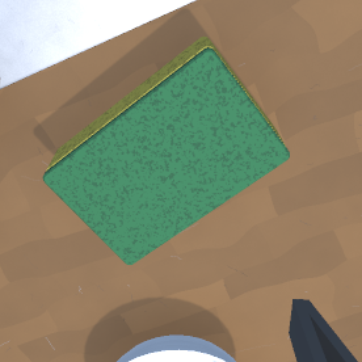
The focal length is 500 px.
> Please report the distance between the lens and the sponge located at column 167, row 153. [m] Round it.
0.26
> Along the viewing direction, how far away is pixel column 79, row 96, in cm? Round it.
28
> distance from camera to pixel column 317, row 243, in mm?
332
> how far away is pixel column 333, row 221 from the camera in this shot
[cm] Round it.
33
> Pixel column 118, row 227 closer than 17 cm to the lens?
Nope.
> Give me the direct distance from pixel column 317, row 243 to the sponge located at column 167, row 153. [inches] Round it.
5
